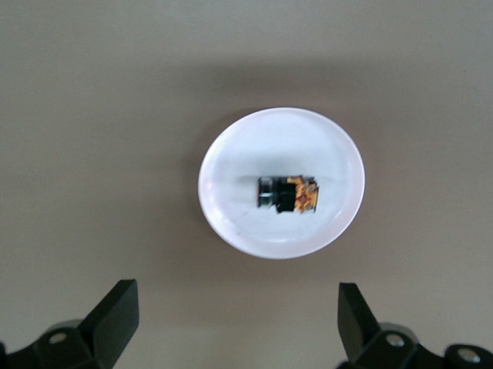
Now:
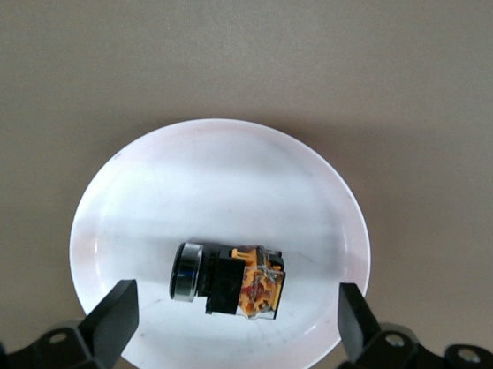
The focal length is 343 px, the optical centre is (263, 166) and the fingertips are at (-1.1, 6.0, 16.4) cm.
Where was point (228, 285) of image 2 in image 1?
[288, 197]
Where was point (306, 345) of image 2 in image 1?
[332, 228]
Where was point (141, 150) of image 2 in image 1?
[231, 130]
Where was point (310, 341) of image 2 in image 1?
[334, 225]
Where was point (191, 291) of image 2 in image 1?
[269, 203]
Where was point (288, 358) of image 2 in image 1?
[322, 236]
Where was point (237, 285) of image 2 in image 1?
[293, 197]
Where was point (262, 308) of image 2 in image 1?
[307, 207]
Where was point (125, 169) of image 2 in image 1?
[222, 141]
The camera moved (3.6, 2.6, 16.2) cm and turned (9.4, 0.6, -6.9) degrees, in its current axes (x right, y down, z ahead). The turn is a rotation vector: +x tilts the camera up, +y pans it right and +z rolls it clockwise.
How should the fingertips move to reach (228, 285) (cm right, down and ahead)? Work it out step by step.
Match in image 1: (288, 197)
Lens distortion: small
Corrected for the turn = (288, 197) rotated by (-9.4, -0.6, 6.9) degrees = (278, 258)
Shift in x = 278 − 228 = 50 px
Pixels from centre = 278 − 263 = 15 px
Depth = (focal length × move right − pixels from centre × move ahead) ÷ shift = (343 × 3.6 − 15 × 16.2) ÷ 50 = (1234.8 − 243) ÷ 50 = 991.8 ÷ 50 = 19.8 cm
Right of the camera = (x − centre x) × depth ÷ focal length = (228 − 263) × 19.8 ÷ 343 = -2.0 cm
Down from the camera = (y − centre y) × depth ÷ focal length = (285 − 166) × 19.8 ÷ 343 = 6.9 cm
Offset = (right, down, depth) − fingertips = (-2.0, 6.9, 19.8) − (-1.1, 6.0, 16.4) = (-0.9, 0.9, 3.4) cm
Between the fingers? no
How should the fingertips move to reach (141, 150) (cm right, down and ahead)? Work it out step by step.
Match in image 1: (231, 130)
Lens distortion: small
Corrected for the turn = (231, 130) rotated by (-9.4, -0.6, 6.9) degrees = (229, 182)
Shift in x = 229 − 141 = 88 px
Pixels from centre = 229 − 263 = -34 px
Depth = (focal length × move right − pixels from centre × move ahead) ÷ shift = (343 × 3.6 − (-34) × 16.2) ÷ 88 = (1234.8 − (-550.8)) ÷ 88 = 1785.6 ÷ 88 = 20.3 cm
Right of the camera = (x − centre x) × depth ÷ focal length = (141 − 263) × 20.3 ÷ 343 = -7.2 cm
Down from the camera = (y − centre y) × depth ÷ focal length = (150 − 166) × 20.3 ÷ 343 = -0.9 cm
Offset = (right, down, depth) − fingertips = (-7.2, -0.9, 20.3) − (-1.1, 6.0, 16.4) = (-6.1, -6.9, 3.9) cm
Between the fingers? no
